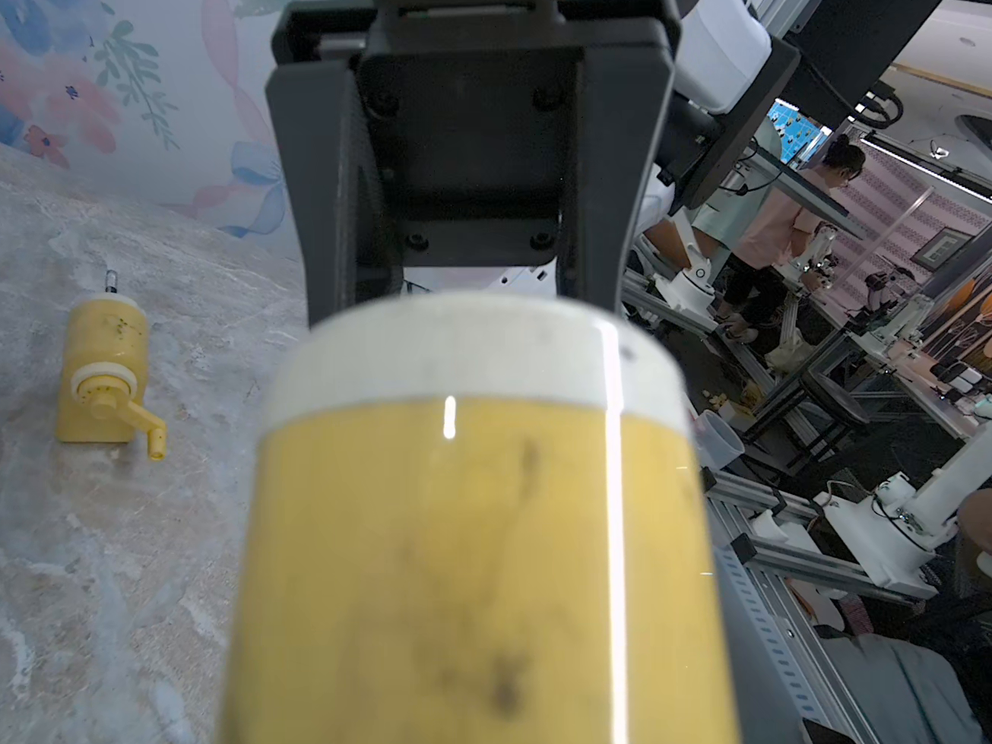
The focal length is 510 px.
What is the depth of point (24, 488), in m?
0.320
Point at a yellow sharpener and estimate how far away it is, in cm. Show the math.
Location: (103, 372)
Edge pixels: (111, 442), (119, 295)
Apparent size = √((119 − 111)² + (442 − 295)²) = 147 px
Actual size ≈ 9.7 cm
Distance from the camera = focal length × actual size / apparent size = 510 × 9.7 / 147 = 33.7 cm
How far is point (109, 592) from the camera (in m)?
0.305
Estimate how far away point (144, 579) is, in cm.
31.9
